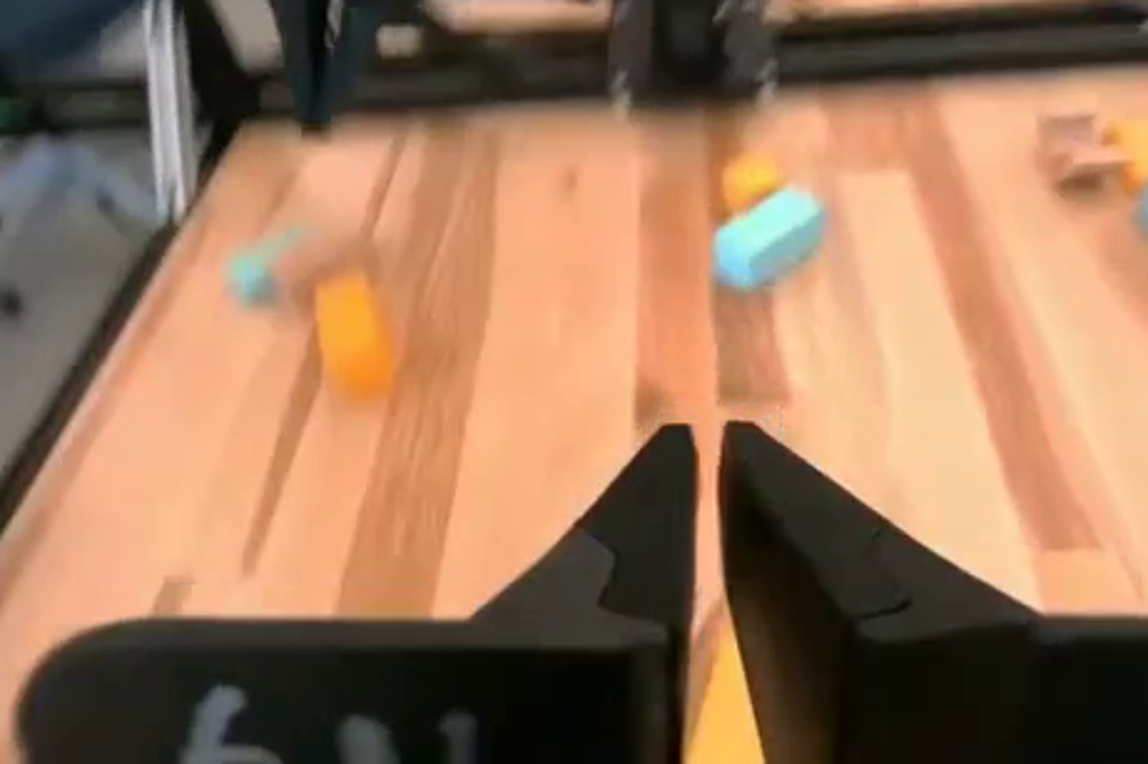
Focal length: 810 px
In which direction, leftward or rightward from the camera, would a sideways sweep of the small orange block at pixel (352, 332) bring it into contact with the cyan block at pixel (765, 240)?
Rightward
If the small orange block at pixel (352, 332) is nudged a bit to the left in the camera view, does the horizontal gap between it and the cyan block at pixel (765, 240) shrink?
No
